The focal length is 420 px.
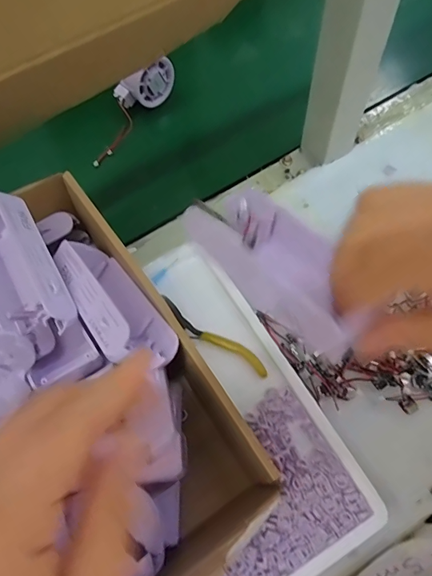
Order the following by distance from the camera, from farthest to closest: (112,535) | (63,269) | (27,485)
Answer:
(63,269) → (112,535) → (27,485)

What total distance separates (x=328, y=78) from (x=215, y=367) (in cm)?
27.6

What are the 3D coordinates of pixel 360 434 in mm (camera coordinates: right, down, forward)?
(116, 117, 338)

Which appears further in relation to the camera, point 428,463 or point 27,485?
point 428,463

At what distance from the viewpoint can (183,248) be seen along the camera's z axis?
39.8 centimetres

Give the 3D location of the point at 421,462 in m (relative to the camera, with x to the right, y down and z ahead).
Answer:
(0.160, 0.136, 0.329)

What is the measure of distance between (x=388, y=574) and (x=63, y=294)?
26.2 centimetres

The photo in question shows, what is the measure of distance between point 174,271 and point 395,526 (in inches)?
10.53

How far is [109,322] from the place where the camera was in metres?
0.24

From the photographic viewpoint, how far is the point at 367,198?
0.19 m

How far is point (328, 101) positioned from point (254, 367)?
0.26 meters

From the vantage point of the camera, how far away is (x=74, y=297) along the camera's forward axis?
26.9 centimetres

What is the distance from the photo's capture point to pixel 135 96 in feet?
1.67

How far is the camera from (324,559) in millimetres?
287

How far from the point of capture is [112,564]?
13.1cm

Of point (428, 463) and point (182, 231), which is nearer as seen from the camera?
point (428, 463)

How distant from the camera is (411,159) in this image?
451 mm

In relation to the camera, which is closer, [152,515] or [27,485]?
[27,485]

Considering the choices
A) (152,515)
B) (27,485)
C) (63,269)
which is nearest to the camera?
(27,485)

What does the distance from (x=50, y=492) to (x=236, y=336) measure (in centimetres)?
25.0

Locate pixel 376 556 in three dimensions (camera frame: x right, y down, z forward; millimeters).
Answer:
(118, 197, 309)

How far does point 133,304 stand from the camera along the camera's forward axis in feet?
1.00

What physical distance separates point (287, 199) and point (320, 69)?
12.2 centimetres
